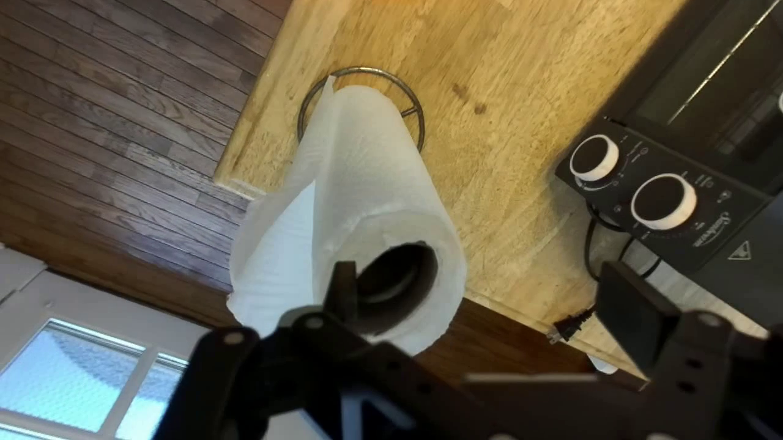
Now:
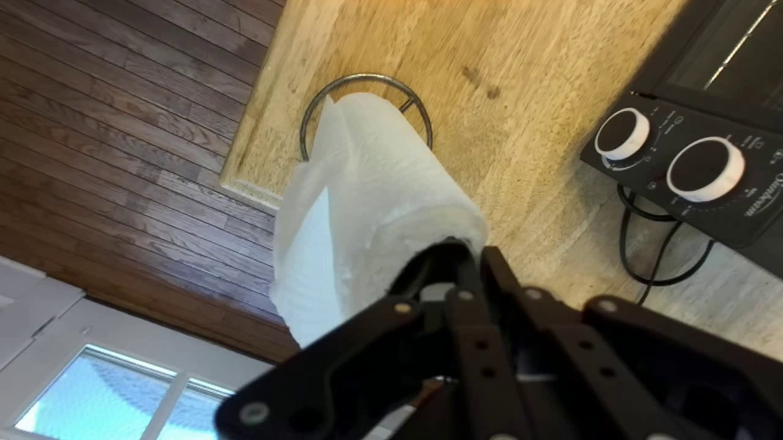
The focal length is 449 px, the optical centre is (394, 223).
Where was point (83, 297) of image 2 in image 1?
[45, 269]
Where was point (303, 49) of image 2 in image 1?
[302, 59]
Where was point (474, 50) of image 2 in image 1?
[464, 69]
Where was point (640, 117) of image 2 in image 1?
[611, 145]
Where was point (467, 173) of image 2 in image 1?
[451, 181]
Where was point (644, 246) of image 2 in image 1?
[605, 252]
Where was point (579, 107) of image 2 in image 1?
[557, 126]
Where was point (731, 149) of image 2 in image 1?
[686, 186]
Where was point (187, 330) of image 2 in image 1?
[155, 305]
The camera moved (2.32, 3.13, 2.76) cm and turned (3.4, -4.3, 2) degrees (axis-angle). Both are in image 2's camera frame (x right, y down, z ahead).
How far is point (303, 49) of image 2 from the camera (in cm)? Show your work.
Match in image 1: (302, 59)
Lens distortion: small
Without the rotation = (302, 59) rotated by (-3.4, 4.3, -2) degrees = (333, 93)
Parallax in y = 93 - 49 = 44 px
Pixels from centre = 93 - 223 = -130 px
Depth = (focal length * move down - pixels from centre * move ahead) / parallax = (449 * 3.13 - (-130) * 2.76) / 44 = (1405.37 - (-358.8)) / 44 = 1764.17 / 44 = 40.1 cm
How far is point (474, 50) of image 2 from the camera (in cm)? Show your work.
Match in image 1: (464, 69)
Lens distortion: small
Without the rotation = (464, 69) rotated by (-3.4, 4.3, -2) degrees = (492, 93)
Parallax in y = 93 - 50 = 43 px
Pixels from centre = 93 - 223 = -130 px
Depth = (focal length * move down - pixels from centre * move ahead) / parallax = (449 * 3.13 - (-130) * 2.76) / 43 = (1405.37 - (-358.8)) / 43 = 1764.17 / 43 = 41.0 cm
